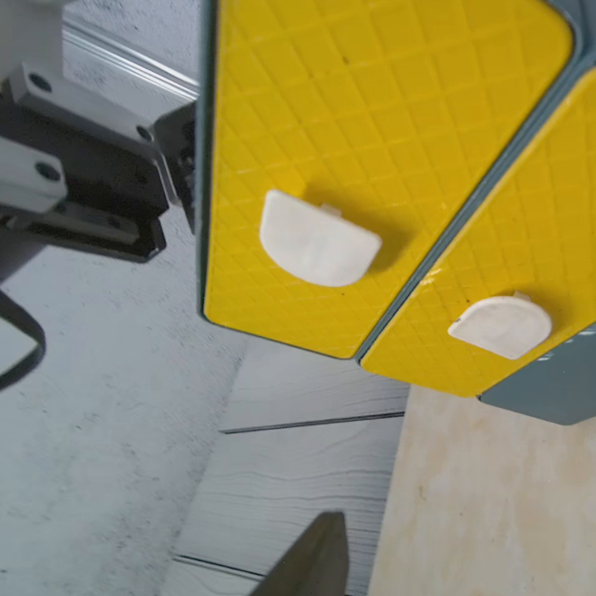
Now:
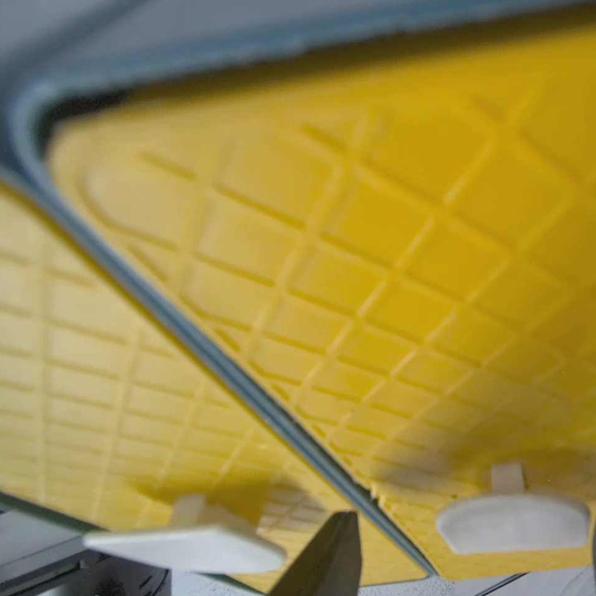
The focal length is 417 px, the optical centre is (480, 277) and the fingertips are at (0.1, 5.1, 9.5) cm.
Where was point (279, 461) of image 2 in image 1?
[431, 219]
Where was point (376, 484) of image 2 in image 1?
[443, 268]
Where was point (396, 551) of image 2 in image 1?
[369, 324]
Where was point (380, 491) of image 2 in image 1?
[435, 275]
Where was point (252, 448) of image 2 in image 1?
[434, 203]
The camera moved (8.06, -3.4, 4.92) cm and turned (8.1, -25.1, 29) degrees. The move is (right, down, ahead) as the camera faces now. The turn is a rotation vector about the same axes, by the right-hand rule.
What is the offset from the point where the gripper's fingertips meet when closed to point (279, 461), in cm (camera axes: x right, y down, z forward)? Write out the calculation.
In image 1: (431, 219)
Lens distortion: small
Without the rotation = (431, 219) rotated by (-8.1, 25.1, -29) degrees = (602, 261)
Parallax in x = 602 - 279 = 323 px
Pixels from centre = 602 - 480 = 122 px
Depth = (focal length × move right - pixels from centre × move ahead) / parallax = (417 × 8.06 - 122 × 4.92) / 323 = (3361.02 - 600.24) / 323 = 2760.78 / 323 = 8.5 cm
Right of the camera ≈ -4.1 cm
Down from the camera ≈ 3.5 cm
From the fingertips = (right, down, depth) - fingertips = (-4.1, 3.5, 8.5) - (0.1, 5.1, 9.5) = (-4.2, -1.6, -1.0) cm
Between the fingers? no
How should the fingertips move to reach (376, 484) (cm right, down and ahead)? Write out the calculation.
In image 1: (443, 268)
Lens distortion: small
Without the rotation = (443, 268) rotated by (-8.1, 25.1, -29) degrees = (640, 299)
Parallax in x = 640 - 376 = 264 px
Pixels from centre = 640 - 480 = 160 px
Depth = (focal length × move right - pixels from centre × move ahead) / parallax = (417 × 8.06 - 160 × 4.92) / 264 = (3361.02 - 787.2) / 264 = 2573.82 / 264 = 9.7 cm
Right of the camera ≈ -2.4 cm
Down from the camera ≈ 4.5 cm
From the fingertips = (right, down, depth) - fingertips = (-2.4, 4.5, 9.7) - (0.1, 5.1, 9.5) = (-2.5, -0.6, 0.2) cm
Between the fingers? maybe
